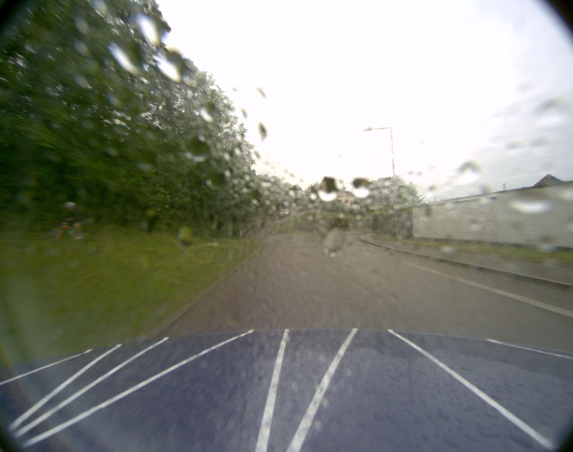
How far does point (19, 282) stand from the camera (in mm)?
3862

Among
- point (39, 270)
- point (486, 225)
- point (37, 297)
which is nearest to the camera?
point (37, 297)

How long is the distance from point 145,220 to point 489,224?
17.8 metres

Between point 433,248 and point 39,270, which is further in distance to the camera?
point 433,248

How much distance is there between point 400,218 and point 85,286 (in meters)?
18.2

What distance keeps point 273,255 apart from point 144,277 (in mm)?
7203

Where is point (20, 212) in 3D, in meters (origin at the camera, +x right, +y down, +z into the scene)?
(-9.14, -0.55, 6.87)

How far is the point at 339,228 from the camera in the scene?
49457mm

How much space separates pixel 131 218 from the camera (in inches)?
421

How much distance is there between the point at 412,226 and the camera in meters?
15.0

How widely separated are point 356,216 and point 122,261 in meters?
57.9

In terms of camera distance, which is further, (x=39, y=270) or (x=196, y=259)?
(x=196, y=259)

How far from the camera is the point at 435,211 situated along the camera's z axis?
40.4 feet

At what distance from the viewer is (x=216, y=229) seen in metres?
18.4

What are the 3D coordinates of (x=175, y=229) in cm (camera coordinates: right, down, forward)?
(-751, 9, 1347)

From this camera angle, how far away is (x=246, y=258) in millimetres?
10075

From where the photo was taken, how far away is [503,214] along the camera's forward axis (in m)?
8.35

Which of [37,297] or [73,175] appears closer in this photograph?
[37,297]

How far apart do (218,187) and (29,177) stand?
9938 mm

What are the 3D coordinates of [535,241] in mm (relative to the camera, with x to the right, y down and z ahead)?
(9110, 484, 7402)

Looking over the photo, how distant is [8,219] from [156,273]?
603 centimetres

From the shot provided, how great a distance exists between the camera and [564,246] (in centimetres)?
668

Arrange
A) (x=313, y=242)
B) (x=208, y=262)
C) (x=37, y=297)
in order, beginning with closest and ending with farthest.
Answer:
(x=37, y=297) → (x=208, y=262) → (x=313, y=242)
